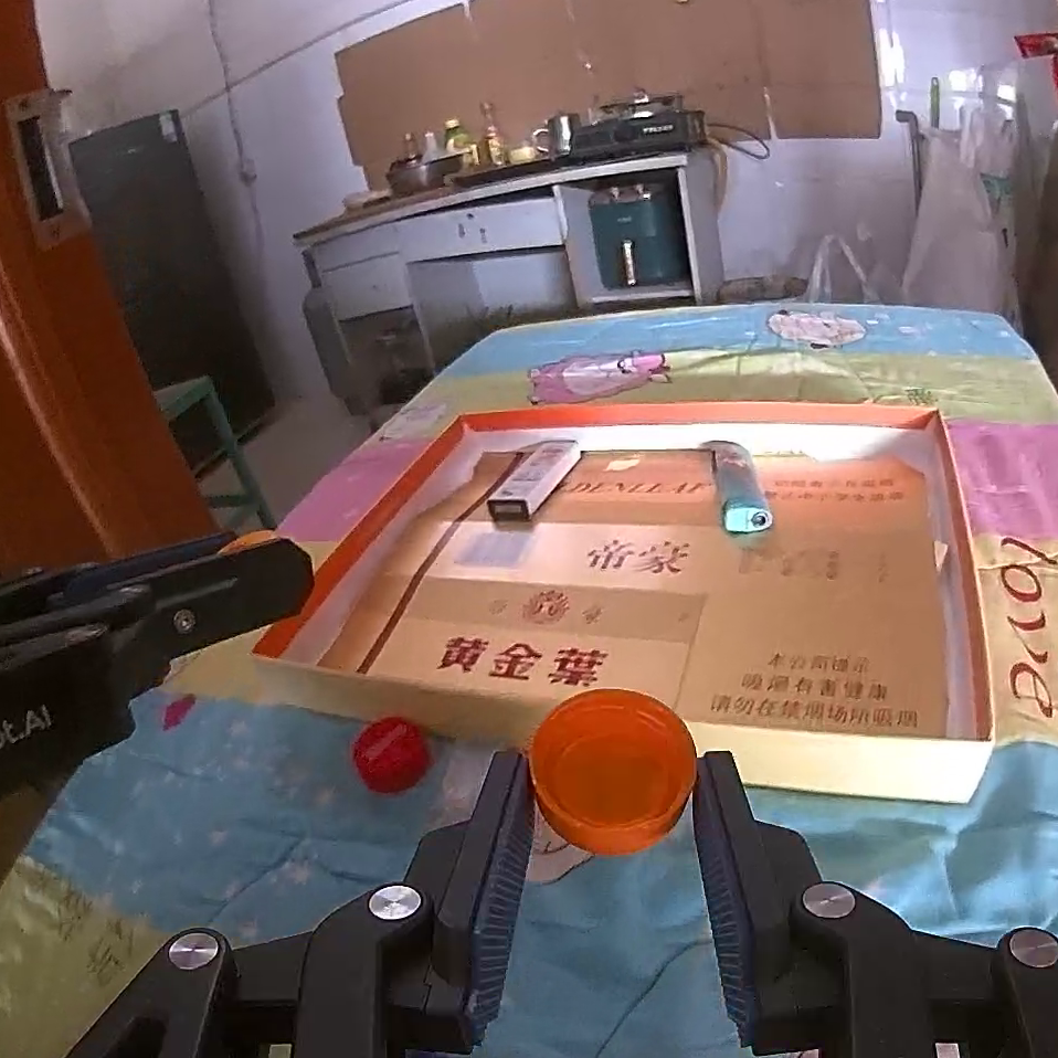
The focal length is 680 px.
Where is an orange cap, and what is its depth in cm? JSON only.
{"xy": [615, 758], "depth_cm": 12.1}
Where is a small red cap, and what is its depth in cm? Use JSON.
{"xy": [388, 753], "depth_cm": 24.8}
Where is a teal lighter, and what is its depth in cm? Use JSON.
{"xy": [731, 464], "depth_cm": 35.5}
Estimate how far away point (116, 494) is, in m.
0.313
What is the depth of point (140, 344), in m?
1.931
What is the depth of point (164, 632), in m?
0.113
